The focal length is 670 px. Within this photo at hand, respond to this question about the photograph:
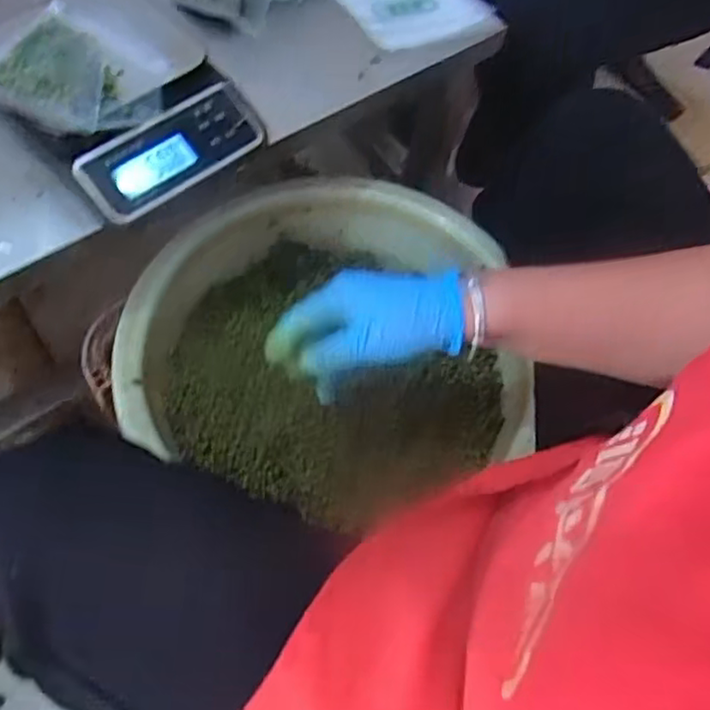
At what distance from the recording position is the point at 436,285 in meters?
0.445

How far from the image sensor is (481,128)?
99.5 centimetres

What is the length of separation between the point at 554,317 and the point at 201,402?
1.094 ft

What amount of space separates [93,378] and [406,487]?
28.9 cm

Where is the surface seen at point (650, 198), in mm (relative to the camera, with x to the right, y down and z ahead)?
(448, -238, 1024)

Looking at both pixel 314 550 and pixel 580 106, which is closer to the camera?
pixel 314 550

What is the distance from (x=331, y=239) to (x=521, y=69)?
0.443 m

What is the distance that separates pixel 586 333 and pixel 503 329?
0.052 meters

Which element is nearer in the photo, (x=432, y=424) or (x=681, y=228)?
(x=432, y=424)

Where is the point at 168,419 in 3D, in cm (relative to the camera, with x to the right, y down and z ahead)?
(-17.1, 5.9, 61.1)

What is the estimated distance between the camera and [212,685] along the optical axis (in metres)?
0.376

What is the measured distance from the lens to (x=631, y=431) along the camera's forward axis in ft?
1.047

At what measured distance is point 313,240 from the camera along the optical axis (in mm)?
726

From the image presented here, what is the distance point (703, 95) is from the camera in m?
1.254

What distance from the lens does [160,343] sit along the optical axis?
0.651 m

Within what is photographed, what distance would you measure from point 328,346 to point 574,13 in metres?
0.714

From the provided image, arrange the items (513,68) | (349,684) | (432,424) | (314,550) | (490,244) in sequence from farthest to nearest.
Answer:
(513,68)
(490,244)
(432,424)
(314,550)
(349,684)

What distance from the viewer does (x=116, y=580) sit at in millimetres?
393

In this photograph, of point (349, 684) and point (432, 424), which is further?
point (432, 424)

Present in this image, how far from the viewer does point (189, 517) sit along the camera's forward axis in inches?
16.98

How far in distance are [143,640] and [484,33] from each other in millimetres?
585

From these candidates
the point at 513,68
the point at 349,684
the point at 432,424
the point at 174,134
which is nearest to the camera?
the point at 349,684

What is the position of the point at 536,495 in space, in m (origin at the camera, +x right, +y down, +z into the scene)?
(0.106, 0.082, 0.401)
